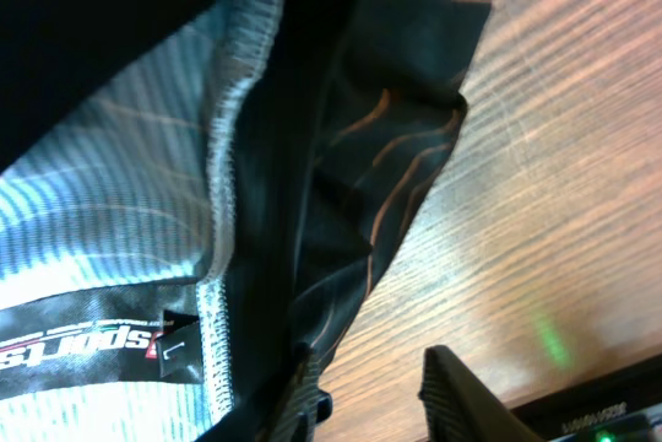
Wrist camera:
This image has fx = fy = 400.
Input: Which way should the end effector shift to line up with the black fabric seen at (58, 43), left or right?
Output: left
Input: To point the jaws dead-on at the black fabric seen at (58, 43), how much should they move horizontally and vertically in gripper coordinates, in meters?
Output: left: 0.057, up: 0.070
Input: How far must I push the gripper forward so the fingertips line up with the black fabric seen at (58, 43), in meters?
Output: 0.007
